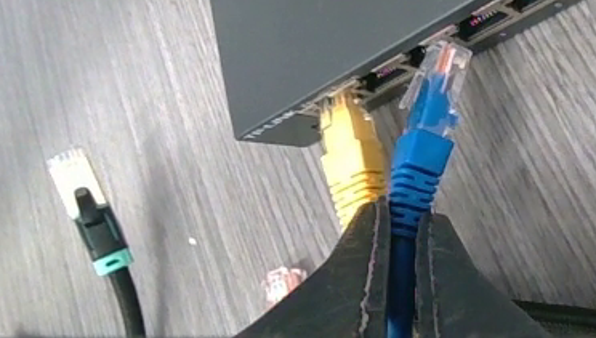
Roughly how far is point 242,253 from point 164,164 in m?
0.05

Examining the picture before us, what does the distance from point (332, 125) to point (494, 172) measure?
1.60 inches

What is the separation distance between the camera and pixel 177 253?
24.9cm

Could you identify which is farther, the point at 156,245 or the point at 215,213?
the point at 156,245

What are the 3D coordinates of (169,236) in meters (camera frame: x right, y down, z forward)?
(-0.043, 0.023, 0.253)

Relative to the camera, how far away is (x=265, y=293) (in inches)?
8.44

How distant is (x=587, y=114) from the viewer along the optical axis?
14.0cm

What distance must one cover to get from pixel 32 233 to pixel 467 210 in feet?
0.75

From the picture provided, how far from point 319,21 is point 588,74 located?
0.06 metres

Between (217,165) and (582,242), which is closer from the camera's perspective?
(582,242)

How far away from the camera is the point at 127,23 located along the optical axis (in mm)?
281

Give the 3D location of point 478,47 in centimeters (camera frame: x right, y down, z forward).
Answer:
(4.2, -2.8, 15.5)

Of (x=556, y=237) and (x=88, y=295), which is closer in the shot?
(x=556, y=237)

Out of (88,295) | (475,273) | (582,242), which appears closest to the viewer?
(475,273)

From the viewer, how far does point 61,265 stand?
30.9 cm

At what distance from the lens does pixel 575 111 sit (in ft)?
0.47

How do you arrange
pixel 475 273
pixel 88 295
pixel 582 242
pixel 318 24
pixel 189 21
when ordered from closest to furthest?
pixel 475 273 < pixel 582 242 < pixel 318 24 < pixel 189 21 < pixel 88 295

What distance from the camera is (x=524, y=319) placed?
0.09 metres

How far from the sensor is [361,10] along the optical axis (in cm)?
15.5

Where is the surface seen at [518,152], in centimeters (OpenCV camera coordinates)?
(5.0, -0.4, 15.2)

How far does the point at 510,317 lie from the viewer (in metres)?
0.08

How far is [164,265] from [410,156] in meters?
0.14

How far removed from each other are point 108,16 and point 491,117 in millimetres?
186
